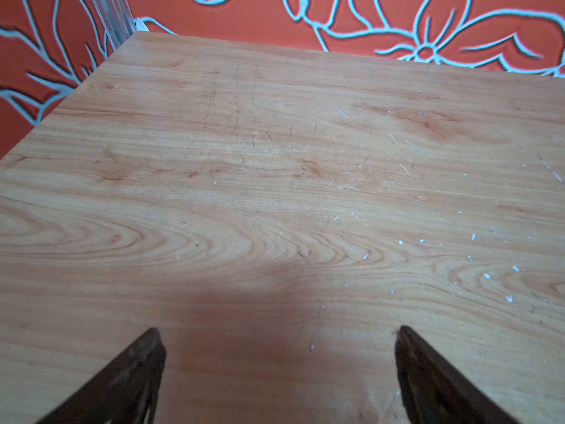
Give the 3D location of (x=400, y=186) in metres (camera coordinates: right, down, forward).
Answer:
(0.112, -0.023, 0.229)

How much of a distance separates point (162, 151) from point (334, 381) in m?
0.229

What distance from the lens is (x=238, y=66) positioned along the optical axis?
0.332 metres

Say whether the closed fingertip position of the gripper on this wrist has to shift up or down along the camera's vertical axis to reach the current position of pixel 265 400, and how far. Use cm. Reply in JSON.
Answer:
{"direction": "down", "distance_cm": 5.0}

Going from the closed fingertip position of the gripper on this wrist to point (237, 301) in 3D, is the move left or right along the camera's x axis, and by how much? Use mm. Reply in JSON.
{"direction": "left", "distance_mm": 27}

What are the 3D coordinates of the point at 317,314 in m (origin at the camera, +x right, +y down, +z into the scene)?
(0.023, 0.064, 0.162)

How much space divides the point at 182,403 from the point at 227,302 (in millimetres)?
53

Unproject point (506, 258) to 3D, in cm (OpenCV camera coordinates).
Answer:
(17.8, 3.5, 19.5)

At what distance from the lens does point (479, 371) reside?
151 millimetres

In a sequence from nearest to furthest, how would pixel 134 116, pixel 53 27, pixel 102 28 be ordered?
pixel 134 116
pixel 53 27
pixel 102 28

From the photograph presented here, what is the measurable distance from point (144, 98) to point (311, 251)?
261 mm

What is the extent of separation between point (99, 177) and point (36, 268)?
81 mm

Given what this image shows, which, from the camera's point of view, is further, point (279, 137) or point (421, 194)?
point (279, 137)

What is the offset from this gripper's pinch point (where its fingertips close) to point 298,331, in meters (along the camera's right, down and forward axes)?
(0.013, 0.024, 0.060)

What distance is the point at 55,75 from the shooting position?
300mm

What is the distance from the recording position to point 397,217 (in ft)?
0.686

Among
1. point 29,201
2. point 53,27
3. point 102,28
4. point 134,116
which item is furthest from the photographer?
point 102,28

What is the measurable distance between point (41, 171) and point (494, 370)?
1.228 ft

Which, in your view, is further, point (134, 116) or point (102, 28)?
point (102, 28)

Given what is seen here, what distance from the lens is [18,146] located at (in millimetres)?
223

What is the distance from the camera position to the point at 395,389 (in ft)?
0.470

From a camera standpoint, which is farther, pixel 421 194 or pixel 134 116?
pixel 134 116

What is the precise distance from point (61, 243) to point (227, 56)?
0.308 m

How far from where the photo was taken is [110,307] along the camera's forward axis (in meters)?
0.154

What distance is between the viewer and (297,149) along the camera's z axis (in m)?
0.247

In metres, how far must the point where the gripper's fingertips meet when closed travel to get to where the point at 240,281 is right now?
0.079

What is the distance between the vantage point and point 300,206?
20.9 centimetres
